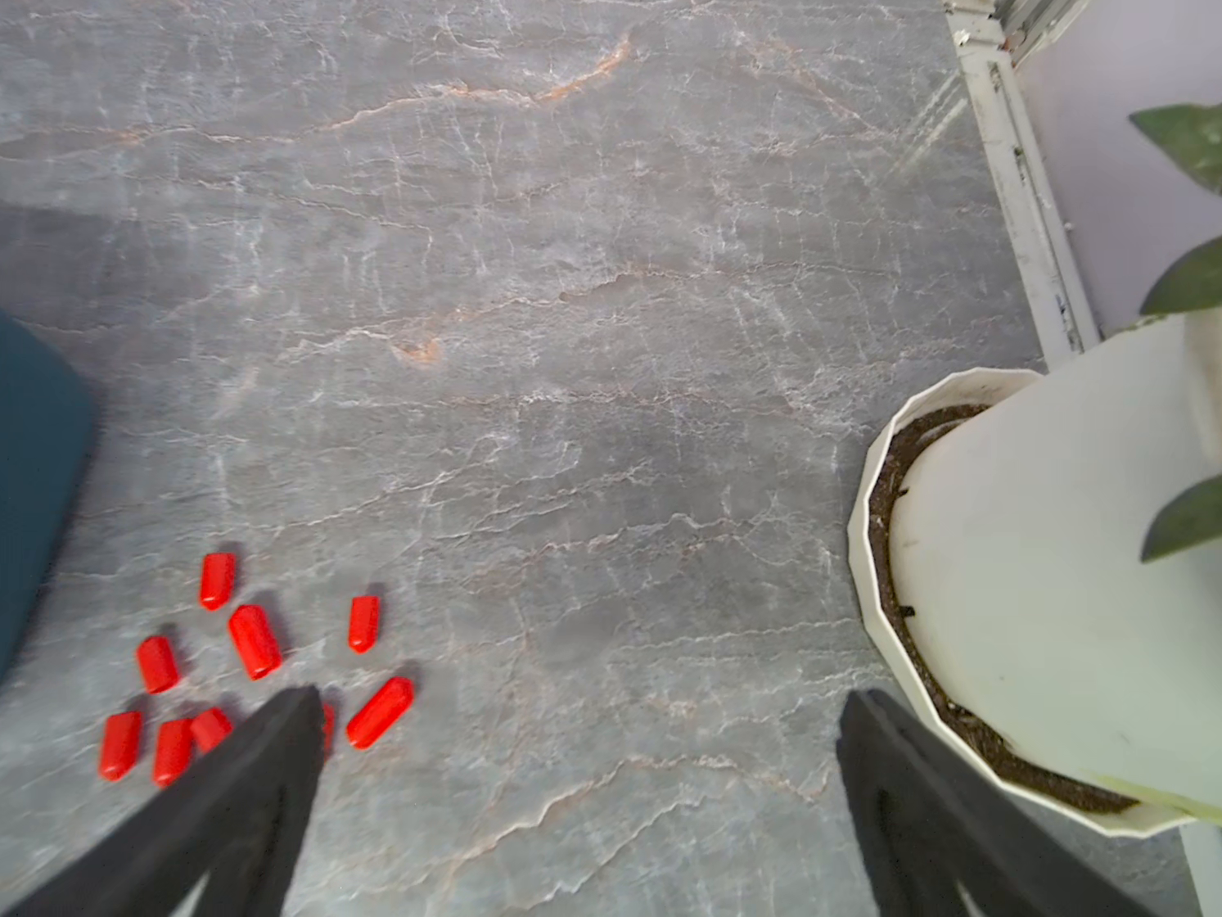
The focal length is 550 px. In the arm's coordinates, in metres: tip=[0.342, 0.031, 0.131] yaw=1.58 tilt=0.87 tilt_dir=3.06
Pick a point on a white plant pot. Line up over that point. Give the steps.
White plant pot: at (1132, 669)
Spot straight below the gripper: (546, 695)
Offset right in the picture ≈ 0.150 m
Offset up in the picture ≈ 0.009 m
Picture right, in the arm's axes = (cos(yaw), sin(yaw)) = (cos(1.58), sin(1.58)) = (-0.009, 1.000)
Picture up, in the arm's axes = (-sin(yaw), cos(yaw)) = (-1.000, -0.009)
Move = offset right × picture right + offset up × picture up = 0.150 × (-0.009, 1.000) + 0.009 × (-1.000, -0.009) = (-0.010, 0.150) m
Goal = tip + move = (0.342, 0.031) + (-0.010, 0.150) = (0.332, 0.181) m
Length of the move = √((-0.010)² + 0.150²) = 0.150 m
Lined up before the move (within 0.02 m)? 0.150 ≥ 0.02, so no
